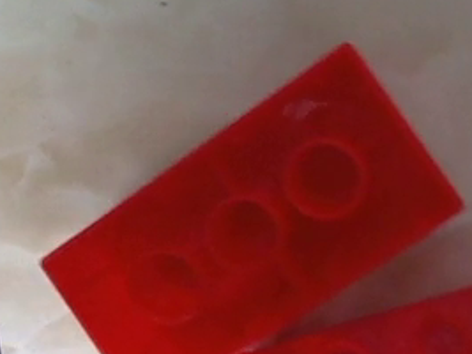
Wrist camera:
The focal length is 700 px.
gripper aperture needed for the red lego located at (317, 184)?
3.2cm or so.
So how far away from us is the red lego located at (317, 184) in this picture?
I'd estimate 11.2cm.
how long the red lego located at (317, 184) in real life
About 6.4cm.
